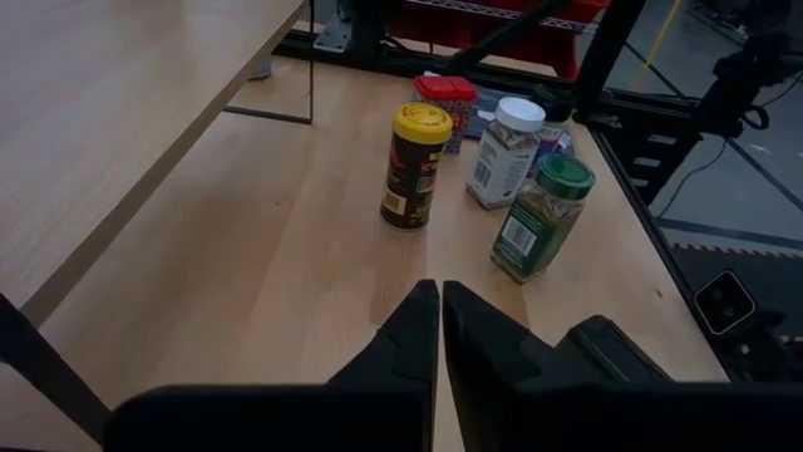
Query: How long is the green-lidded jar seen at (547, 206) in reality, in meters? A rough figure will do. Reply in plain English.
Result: The length of the green-lidded jar seen at (547, 206) is about 0.11 m.
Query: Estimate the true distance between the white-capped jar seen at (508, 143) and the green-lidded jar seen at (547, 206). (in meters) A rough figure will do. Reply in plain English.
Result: The direct distance between the white-capped jar seen at (508, 143) and the green-lidded jar seen at (547, 206) works out to 0.10 m.
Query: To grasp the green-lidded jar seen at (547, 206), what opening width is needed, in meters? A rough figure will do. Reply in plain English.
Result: The breadth of the green-lidded jar seen at (547, 206) is about 0.05 m.
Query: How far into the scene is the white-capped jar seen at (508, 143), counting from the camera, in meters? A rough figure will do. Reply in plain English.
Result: The white-capped jar seen at (508, 143) is at a depth of 0.38 m.
